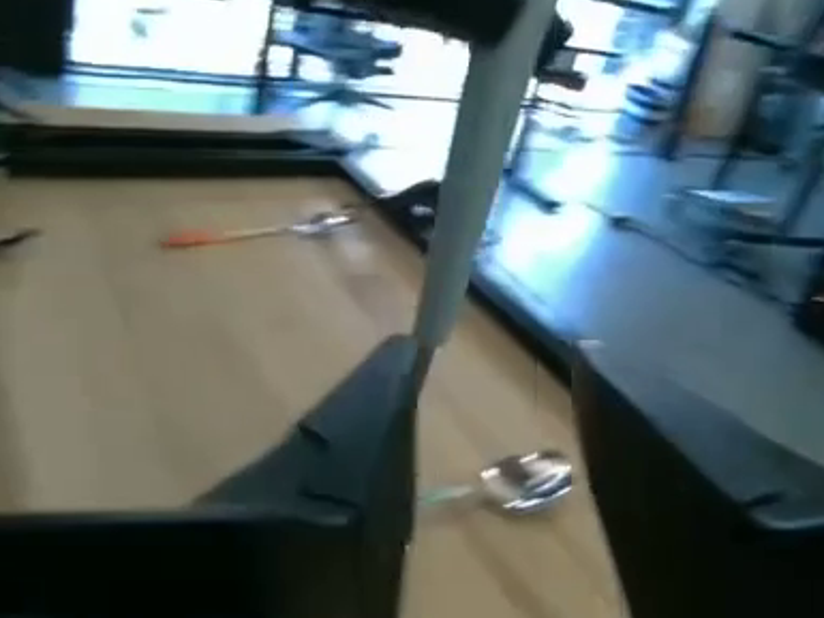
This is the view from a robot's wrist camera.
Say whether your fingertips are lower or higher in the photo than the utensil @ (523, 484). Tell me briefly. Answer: In the photo, the fingertips appear higher than the utensil @ (523, 484).
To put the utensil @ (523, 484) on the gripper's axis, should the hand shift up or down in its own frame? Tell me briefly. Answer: Shift down.
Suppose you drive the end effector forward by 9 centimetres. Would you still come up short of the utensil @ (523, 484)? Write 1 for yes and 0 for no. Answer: 1
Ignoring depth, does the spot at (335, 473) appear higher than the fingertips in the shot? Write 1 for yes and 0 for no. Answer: 0.
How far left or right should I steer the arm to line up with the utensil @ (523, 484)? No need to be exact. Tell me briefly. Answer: It comes to 3 centimetres right.
